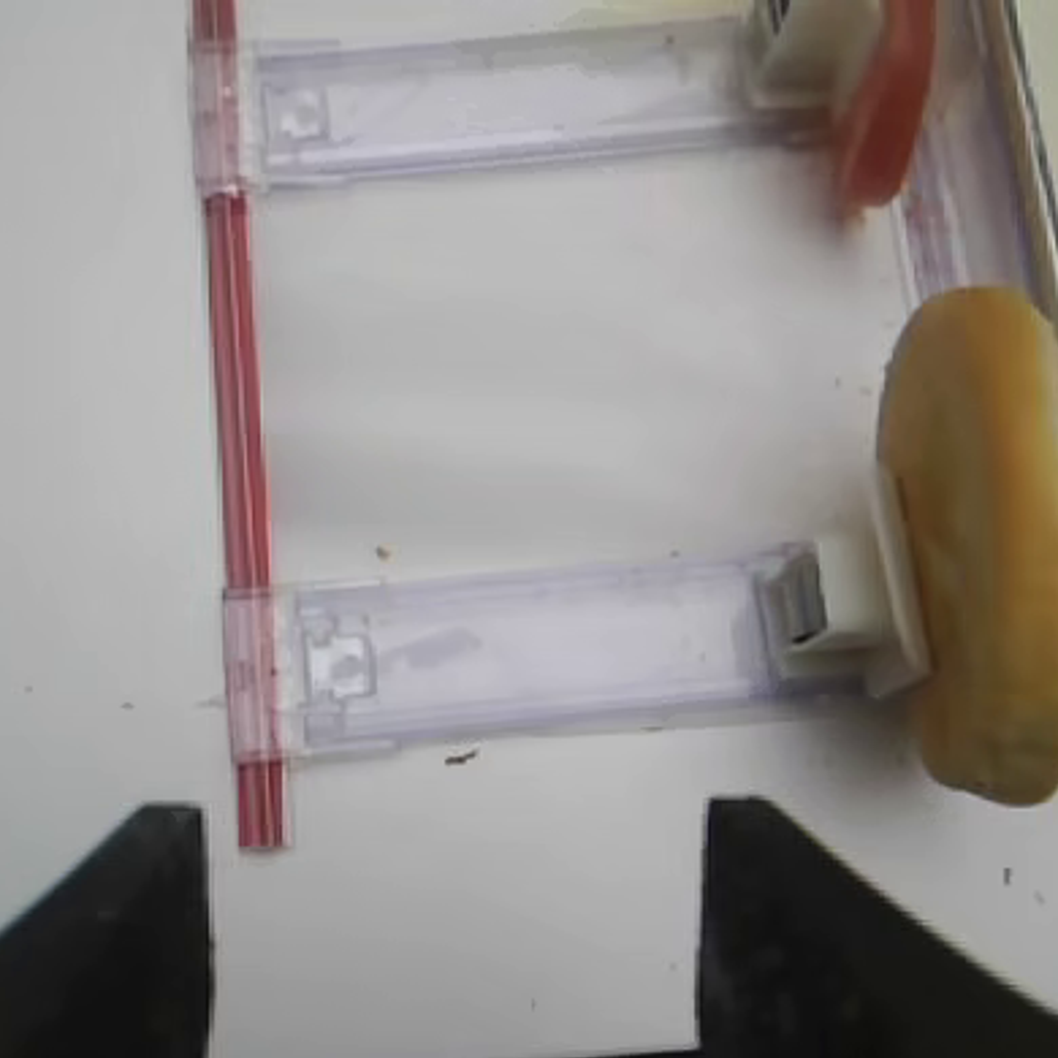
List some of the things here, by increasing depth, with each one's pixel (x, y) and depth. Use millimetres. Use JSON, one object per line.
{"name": "red plastic object", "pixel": [877, 134], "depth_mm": 277}
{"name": "red strip", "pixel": [261, 788], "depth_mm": 292}
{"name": "clear plastic strip", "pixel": [343, 668], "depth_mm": 297}
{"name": "clear plastic strip", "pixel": [278, 115], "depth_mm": 327}

